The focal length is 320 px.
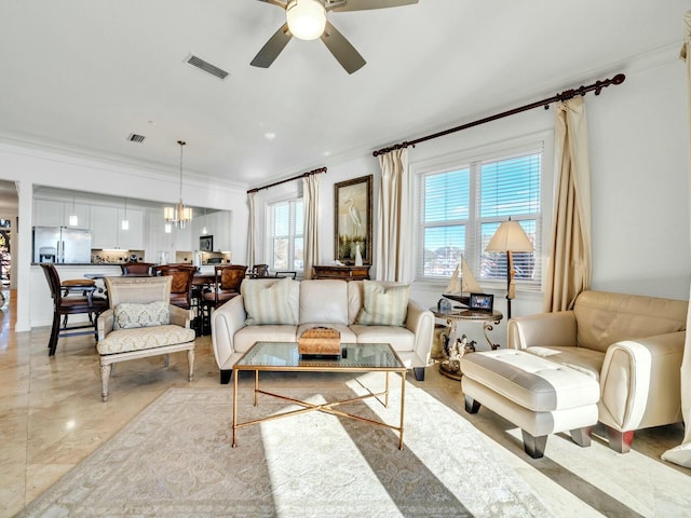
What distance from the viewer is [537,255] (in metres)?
3.32

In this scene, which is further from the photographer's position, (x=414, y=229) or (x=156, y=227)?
(x=156, y=227)

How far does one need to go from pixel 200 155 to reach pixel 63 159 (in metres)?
1.97

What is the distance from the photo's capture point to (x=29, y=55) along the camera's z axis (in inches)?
106

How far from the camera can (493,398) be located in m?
2.01

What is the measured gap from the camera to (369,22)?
2.29 metres

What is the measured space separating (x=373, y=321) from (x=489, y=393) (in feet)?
4.32

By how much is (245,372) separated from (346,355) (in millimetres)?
1411

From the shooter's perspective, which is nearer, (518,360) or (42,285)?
(518,360)

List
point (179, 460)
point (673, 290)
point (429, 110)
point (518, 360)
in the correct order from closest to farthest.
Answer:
point (179, 460), point (518, 360), point (673, 290), point (429, 110)

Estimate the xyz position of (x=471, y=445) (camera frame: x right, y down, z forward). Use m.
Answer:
(0.74, 1.10, 1.89)

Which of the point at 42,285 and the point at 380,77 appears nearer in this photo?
the point at 380,77

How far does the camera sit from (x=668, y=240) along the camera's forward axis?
2.51m

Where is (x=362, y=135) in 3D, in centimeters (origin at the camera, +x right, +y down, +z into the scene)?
(23, -171, 444)

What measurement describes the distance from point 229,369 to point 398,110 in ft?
10.6

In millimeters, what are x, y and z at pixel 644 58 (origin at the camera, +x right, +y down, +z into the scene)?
(2428, -1629, 2607)

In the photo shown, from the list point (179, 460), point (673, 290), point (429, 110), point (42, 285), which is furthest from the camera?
point (42, 285)

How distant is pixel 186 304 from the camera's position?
4.22m

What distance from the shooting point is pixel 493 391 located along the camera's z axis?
2020mm

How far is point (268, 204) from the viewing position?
686 cm

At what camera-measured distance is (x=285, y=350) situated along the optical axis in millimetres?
2246

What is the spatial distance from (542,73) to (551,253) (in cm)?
165

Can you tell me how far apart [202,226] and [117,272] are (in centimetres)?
281
